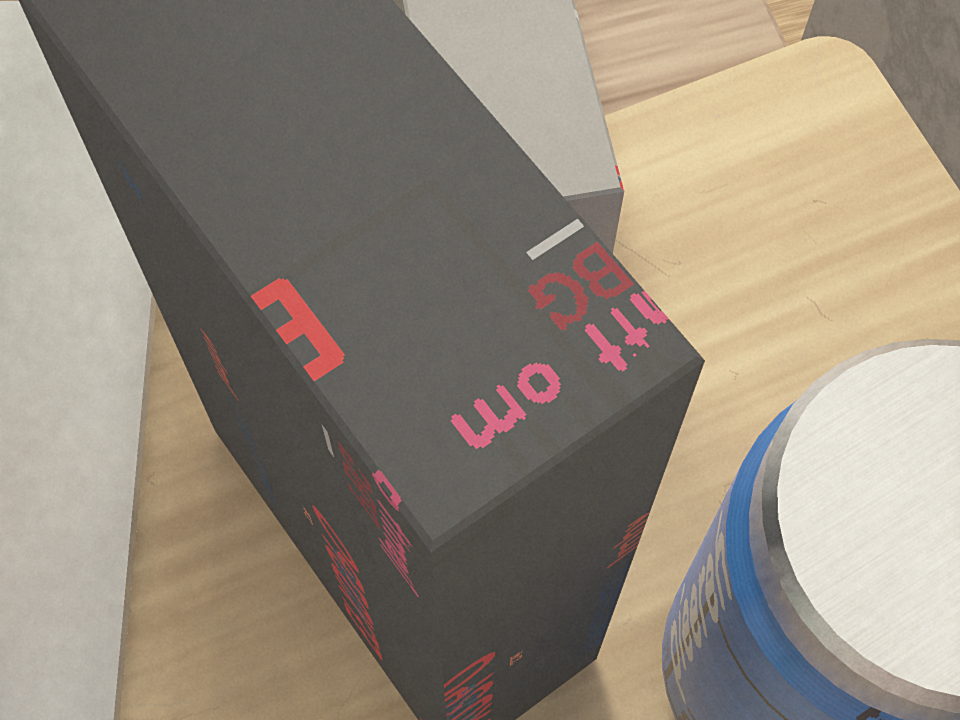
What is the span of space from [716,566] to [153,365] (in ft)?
0.53

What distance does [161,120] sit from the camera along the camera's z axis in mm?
182

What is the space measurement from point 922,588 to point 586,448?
0.238 feet

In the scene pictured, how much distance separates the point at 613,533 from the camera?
0.716 feet

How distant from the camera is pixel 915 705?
20.8 cm

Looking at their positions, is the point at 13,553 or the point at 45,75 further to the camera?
the point at 45,75

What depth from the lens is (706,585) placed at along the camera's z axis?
25.5 cm

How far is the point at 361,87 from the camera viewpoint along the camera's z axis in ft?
0.60

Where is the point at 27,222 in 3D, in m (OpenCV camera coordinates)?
(-0.112, -0.034, 0.359)

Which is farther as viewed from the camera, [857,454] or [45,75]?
[45,75]

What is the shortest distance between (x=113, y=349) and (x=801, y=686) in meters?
0.19

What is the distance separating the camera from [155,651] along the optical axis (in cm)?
32.1

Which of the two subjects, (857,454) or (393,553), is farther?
(857,454)

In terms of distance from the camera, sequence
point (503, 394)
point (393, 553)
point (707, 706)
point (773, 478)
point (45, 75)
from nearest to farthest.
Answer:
point (503, 394) < point (393, 553) < point (773, 478) < point (707, 706) < point (45, 75)

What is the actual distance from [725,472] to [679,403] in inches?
6.48

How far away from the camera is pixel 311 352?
16.9 centimetres

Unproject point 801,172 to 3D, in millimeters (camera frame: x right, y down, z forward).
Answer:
(83, -48, 372)

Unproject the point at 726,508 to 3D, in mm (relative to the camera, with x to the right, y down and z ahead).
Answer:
(41, 25, 241)

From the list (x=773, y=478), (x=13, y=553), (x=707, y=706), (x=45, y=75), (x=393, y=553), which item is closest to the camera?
(x=393, y=553)

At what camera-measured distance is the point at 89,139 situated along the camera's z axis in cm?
21.6

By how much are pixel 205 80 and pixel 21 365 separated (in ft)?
0.59

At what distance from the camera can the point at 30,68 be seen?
0.38 meters
